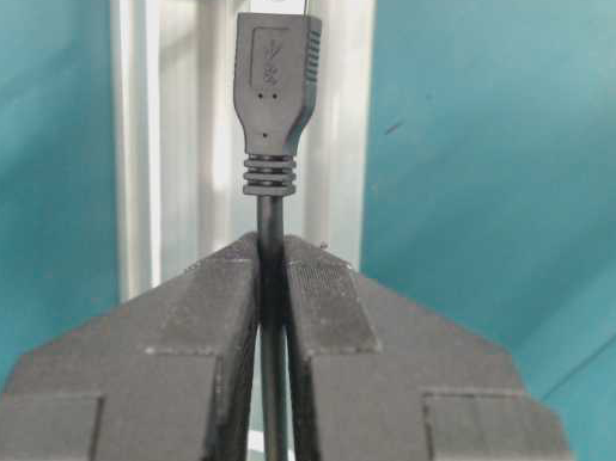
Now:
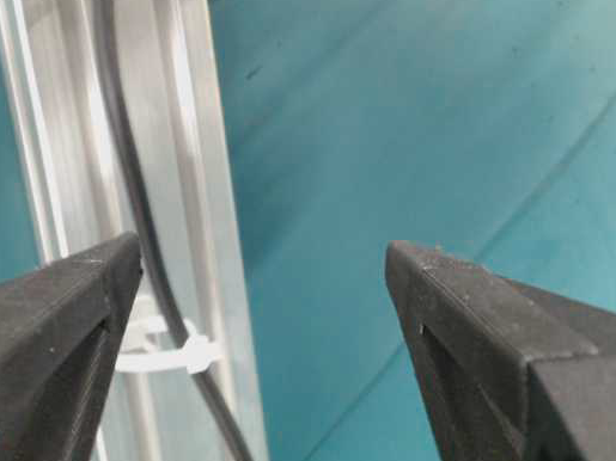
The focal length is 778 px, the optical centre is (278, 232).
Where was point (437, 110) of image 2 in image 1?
[584, 186]
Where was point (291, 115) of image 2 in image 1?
[427, 179]
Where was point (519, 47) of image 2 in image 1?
out of view
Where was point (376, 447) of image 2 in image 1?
out of view
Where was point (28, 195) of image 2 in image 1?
[120, 252]
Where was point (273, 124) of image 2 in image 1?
[405, 189]
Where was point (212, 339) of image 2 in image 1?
hidden
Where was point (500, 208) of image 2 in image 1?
out of view
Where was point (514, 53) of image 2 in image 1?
out of view
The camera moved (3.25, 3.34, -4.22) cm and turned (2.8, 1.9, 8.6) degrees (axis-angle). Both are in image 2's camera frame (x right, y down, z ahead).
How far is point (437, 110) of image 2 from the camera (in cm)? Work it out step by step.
Same point in image 1: (584, 186)
Lens distortion: small
Without the rotation = (584, 186) rotated by (-2.8, -1.9, -8.6) degrees = (547, 182)
Parallax in x = 547 - 437 = 110 px
Pixels from centre = 547 - 278 = 269 px
Depth = (focal length * move right - pixels from centre * move ahead) / parallax = (778 * 3.25 - 269 * (-4.22)) / 110 = (2528.5 - (-1135.18)) / 110 = 3663.68 / 110 = 33.3 cm
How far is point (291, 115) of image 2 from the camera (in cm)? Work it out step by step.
Same point in image 1: (427, 179)
Lens distortion: small
Without the rotation = (427, 179) rotated by (-2.8, -1.9, -8.6) degrees = (393, 198)
Parallax in x = 393 - 291 = 102 px
Pixels from centre = 393 - 278 = 115 px
Depth = (focal length * move right - pixels from centre * move ahead) / parallax = (778 * 3.25 - 115 * (-4.22)) / 102 = (2528.5 - (-485.3)) / 102 = 3013.8 / 102 = 29.5 cm
